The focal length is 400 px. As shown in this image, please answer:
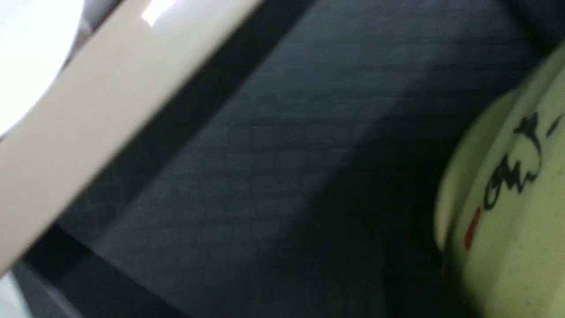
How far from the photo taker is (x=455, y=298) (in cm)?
8.0

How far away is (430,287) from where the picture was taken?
85 millimetres

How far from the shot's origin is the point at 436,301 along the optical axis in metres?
0.08
